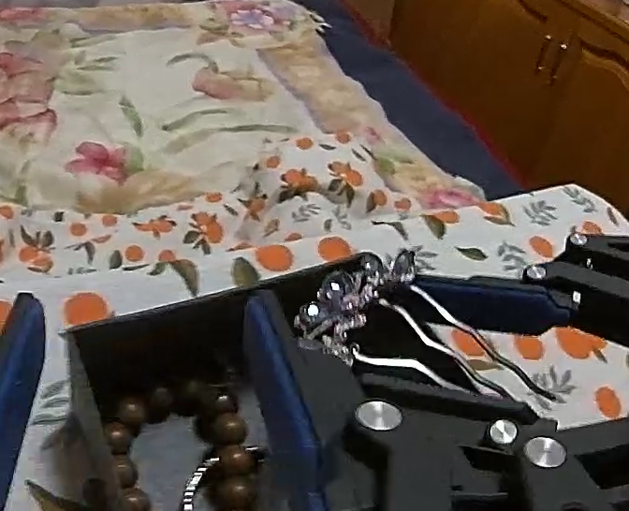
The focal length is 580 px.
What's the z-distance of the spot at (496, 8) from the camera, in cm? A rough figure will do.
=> It's about 150 cm away.
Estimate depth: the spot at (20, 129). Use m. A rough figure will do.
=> Maybe 0.78 m.
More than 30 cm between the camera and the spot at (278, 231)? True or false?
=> true
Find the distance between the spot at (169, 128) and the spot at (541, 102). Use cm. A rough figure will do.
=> Somewhere around 107 cm.
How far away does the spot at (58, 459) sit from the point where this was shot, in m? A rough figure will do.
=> 0.20 m or so.
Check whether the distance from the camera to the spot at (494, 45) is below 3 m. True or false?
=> true
